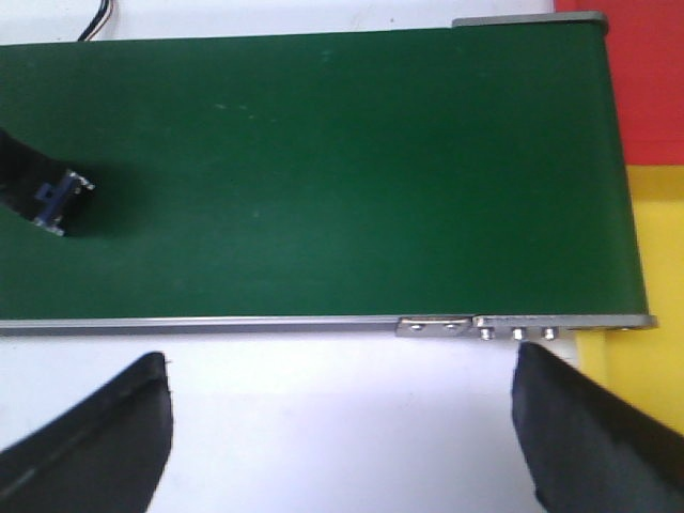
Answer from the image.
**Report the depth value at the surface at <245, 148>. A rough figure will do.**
I'd estimate 264 mm.

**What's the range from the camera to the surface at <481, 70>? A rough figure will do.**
Around 266 mm.

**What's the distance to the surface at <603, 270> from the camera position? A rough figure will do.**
237 mm from the camera.

